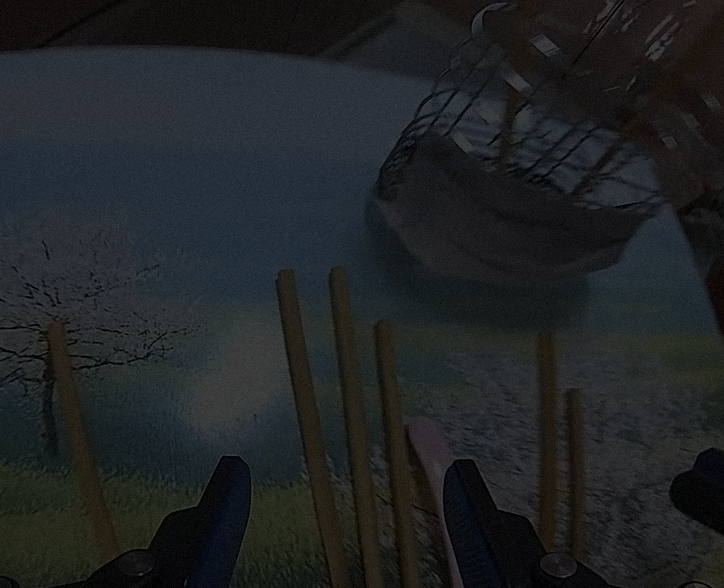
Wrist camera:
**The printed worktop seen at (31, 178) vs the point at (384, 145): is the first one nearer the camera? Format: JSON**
{"value": true}

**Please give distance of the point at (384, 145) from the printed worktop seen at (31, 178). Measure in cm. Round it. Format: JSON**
{"value_cm": 20}

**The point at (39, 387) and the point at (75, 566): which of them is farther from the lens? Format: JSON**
{"value": "point at (39, 387)"}

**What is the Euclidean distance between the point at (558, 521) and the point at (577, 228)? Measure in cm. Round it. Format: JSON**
{"value_cm": 15}

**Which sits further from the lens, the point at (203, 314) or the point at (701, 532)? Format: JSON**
{"value": "point at (701, 532)"}

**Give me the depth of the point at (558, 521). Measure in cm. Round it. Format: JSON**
{"value_cm": 22}

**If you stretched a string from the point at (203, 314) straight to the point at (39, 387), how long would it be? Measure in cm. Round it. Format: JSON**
{"value_cm": 8}

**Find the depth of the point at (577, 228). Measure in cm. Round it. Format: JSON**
{"value_cm": 22}

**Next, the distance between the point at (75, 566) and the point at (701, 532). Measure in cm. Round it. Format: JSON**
{"value_cm": 36}

